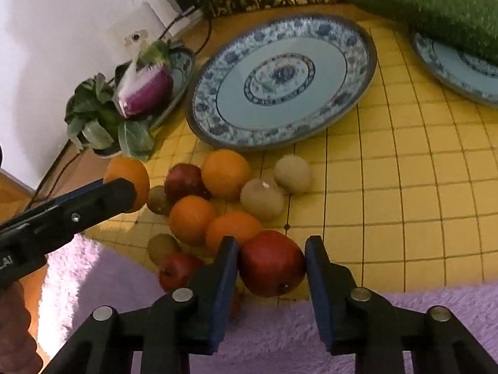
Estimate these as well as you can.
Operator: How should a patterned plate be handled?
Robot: Gently by the rim, without dropping it
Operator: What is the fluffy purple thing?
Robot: It looks like a towel or a soft mat.
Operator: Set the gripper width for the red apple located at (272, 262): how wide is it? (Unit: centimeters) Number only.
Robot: 3.1
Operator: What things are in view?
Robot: Plates, assorted fruit, vegetables, a purple towel, gripper jaws
